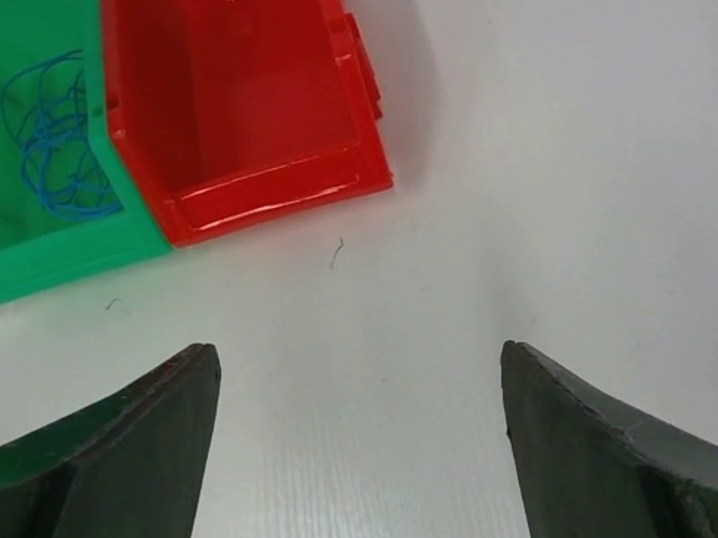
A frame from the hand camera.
[request] i need the depth for point (400, 515)
Give it in centimeters. Answer in a sentence.
[reply] Along the camera's viewing axis, point (400, 515) is 29.0 cm out.
[request] Estimate how far from the lens point (459, 445) is. Give it in centimeters. Answer in a sentence.
[reply] The z-distance from the camera to point (459, 445) is 29.2 cm.
[request] How much depth separates point (565, 285) from point (78, 314)? Give it in centimeters. Answer in a sentence.
[reply] Taking point (565, 285) as the reference, point (78, 314) is farther away by 6.9 cm.
[request] the depth at point (612, 345)? Give it in centimeters. Answer in a sentence.
[reply] Point (612, 345) appears at a camera distance of 28.7 cm.
[request] What is the direct line distance between point (78, 314) and point (468, 106)? Give it in centimeters. Answer in a sentence.
[reply] A straight line from point (78, 314) to point (468, 106) would be 25.0 cm long.
[request] Could you work out the distance between point (400, 515) and point (565, 285)? Give it in centimeters. Answer in a sentence.
[reply] The actual distance between point (400, 515) and point (565, 285) is close to 13.2 cm.
[request] Give me the depth of point (255, 438). Give it in centimeters. Answer in a sentence.
[reply] Point (255, 438) lies at roughly 31.9 cm from the camera.
[request] Tell me how far into the scene point (468, 106) sits, measured from the camera. Give it in centimeters. Answer in a sentence.
[reply] The z-distance from the camera to point (468, 106) is 34.2 cm.
